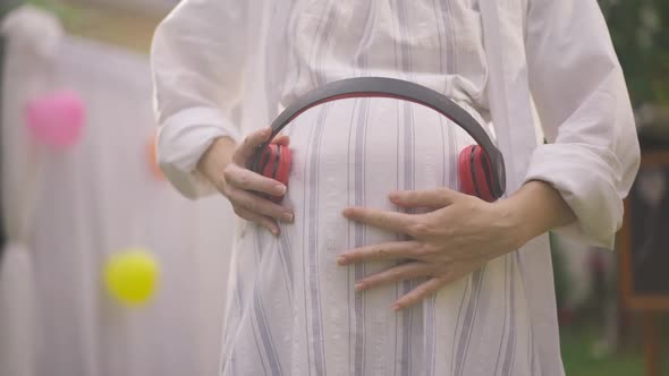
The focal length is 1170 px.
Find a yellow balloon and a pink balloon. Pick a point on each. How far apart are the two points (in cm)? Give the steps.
Yellow balloon: at (132, 275), depth ≈ 391.3 cm
Pink balloon: at (56, 118), depth ≈ 367.6 cm
Difference in the image plane ≈ 55.1 cm
Depth difference = 391.3 - 367.6 = 23.7 cm
Total distance = √(difference in the image plane² + depth difference²) = √(55.1² + 23.7²) = 60.0 cm
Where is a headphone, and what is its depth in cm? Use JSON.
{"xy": [470, 159], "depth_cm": 119.2}
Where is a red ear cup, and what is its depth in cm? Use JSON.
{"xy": [475, 173], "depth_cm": 119.6}
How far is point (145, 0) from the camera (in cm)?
430.6
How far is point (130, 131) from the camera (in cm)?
425.9
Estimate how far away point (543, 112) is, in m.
1.361
